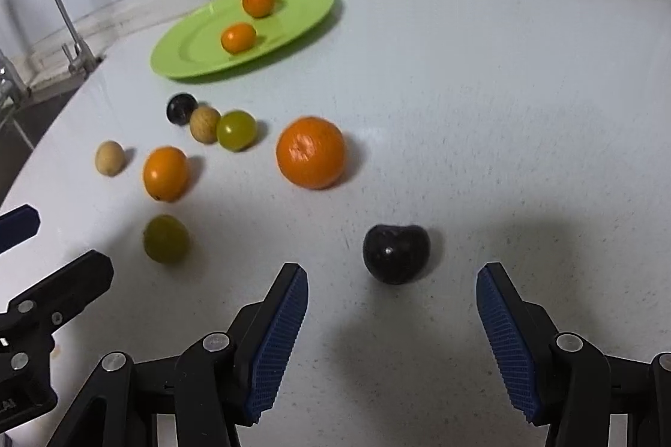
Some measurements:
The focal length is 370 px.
The breadth of the dark fruit at pixel (394, 252) is about 2.9cm.
The range from the camera to the green plate at pixel (188, 51) is 35.2cm.
The range from the camera to the dark fruit at pixel (394, 252) is 15.5cm.
The green plate at pixel (188, 51) and the dark fruit at pixel (394, 252) sit about 34.4cm from each other.
The green fruit at pixel (234, 128) is at a depth of 22.8cm.
